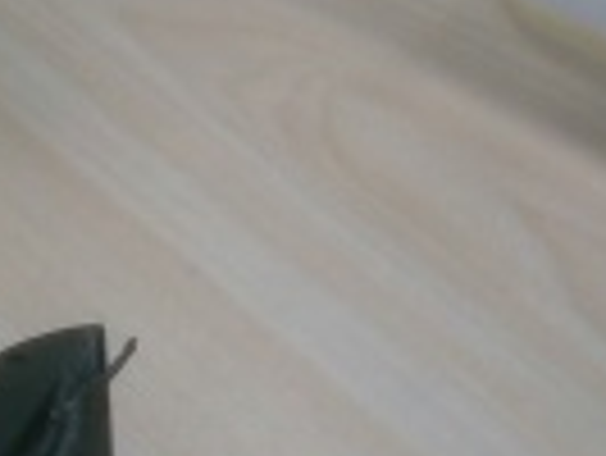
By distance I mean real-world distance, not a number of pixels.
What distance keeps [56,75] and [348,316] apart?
14.1 cm

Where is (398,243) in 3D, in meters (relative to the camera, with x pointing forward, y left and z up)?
(0.254, -0.024, -0.004)

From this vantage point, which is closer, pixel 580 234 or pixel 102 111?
pixel 580 234

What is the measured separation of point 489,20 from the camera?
0.309 m

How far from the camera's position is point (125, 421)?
9.05 inches

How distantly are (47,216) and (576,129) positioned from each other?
0.148 meters

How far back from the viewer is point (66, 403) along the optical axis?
0.276ft

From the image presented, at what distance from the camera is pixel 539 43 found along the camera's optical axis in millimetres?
298

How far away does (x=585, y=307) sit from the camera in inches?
9.13

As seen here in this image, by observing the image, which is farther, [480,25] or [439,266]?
[480,25]

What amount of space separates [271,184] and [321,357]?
0.061m

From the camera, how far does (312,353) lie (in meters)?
0.235

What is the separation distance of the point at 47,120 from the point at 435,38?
0.121m

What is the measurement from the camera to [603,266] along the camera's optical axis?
0.239m

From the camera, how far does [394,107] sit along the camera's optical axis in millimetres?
289

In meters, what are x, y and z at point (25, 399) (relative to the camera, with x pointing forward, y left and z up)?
(0.083, 0.023, -0.014)

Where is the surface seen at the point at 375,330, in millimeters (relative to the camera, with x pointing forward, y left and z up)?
(237, -18, -25)

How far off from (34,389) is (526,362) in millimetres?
159

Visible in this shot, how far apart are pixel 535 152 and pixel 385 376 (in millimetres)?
81

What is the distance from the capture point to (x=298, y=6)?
32.9 centimetres

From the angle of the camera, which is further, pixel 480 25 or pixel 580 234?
pixel 480 25
